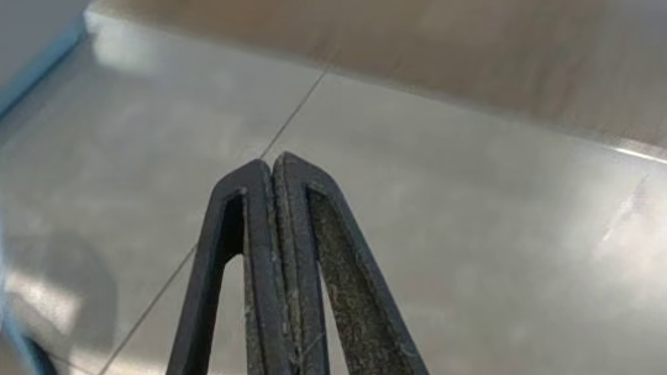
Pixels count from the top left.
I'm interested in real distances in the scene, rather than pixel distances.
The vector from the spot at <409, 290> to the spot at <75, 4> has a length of 0.641 m.
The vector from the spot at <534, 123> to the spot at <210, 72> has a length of 0.473 m.
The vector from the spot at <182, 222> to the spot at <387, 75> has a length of 0.396 m.
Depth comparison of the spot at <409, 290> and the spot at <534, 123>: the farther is the spot at <534, 123>.
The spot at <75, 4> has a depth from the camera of 1.138 m.
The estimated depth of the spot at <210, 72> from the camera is 1.208 m.
